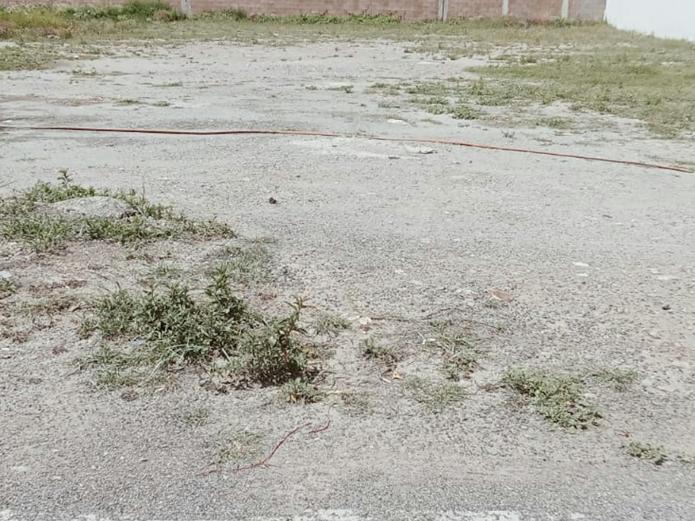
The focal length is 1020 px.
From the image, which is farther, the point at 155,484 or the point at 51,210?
the point at 51,210

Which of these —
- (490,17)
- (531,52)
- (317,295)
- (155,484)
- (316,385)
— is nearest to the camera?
(155,484)

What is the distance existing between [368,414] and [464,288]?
4.98 ft

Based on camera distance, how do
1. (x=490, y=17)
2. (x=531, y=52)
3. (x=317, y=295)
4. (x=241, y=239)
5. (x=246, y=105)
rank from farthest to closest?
1. (x=490, y=17)
2. (x=531, y=52)
3. (x=246, y=105)
4. (x=241, y=239)
5. (x=317, y=295)

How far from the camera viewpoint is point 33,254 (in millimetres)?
5095

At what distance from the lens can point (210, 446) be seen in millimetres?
3174

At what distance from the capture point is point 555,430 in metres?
3.40

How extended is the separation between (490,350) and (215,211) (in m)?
2.58

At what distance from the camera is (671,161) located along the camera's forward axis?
871cm

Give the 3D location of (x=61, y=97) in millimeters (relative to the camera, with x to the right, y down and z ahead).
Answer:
(-3452, -1965, 12025)

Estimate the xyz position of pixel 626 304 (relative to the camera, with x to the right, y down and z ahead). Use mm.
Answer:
(1262, 197, 4714)

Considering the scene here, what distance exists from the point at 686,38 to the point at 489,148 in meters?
18.4

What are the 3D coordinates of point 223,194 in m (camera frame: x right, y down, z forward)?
(-0.83, -0.44, 6.68)

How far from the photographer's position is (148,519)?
2.74 metres

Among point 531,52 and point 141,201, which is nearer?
point 141,201

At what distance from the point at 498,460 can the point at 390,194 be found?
3.83m

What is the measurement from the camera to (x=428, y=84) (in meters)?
14.3

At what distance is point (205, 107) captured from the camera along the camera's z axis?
11431 mm

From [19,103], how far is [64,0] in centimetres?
2521

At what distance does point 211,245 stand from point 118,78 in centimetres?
1009

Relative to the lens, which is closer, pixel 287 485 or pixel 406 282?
pixel 287 485

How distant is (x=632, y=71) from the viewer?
54.5 ft

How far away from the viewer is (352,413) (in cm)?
345
